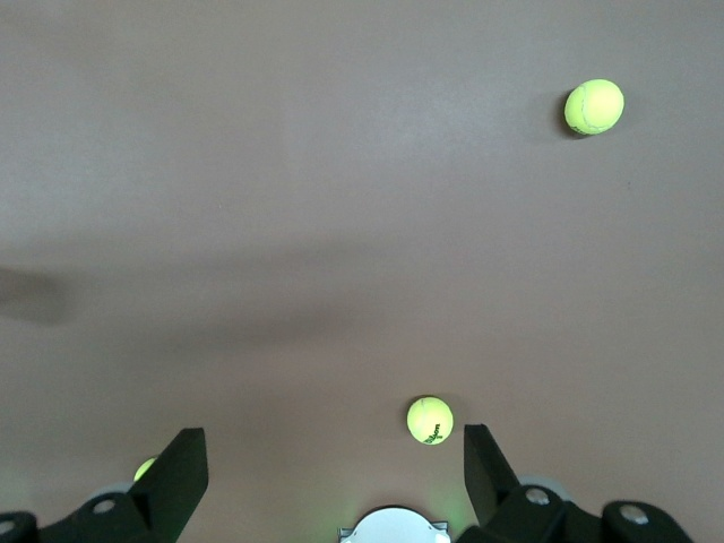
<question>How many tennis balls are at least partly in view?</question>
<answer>Three, one mostly hidden.</answer>
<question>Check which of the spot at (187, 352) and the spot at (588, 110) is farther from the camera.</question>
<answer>spot at (187, 352)</answer>
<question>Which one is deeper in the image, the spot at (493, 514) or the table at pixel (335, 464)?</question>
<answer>table at pixel (335, 464)</answer>
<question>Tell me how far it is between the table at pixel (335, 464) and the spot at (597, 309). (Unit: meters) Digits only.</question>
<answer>0.478</answer>
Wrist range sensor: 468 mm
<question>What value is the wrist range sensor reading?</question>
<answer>468 mm</answer>
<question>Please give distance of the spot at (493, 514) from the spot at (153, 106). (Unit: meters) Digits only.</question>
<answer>0.652</answer>
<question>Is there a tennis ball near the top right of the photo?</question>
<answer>Yes, there is a tennis ball near the top right.</answer>
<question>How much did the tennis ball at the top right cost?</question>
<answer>The photo can't show what that ball cost.</answer>
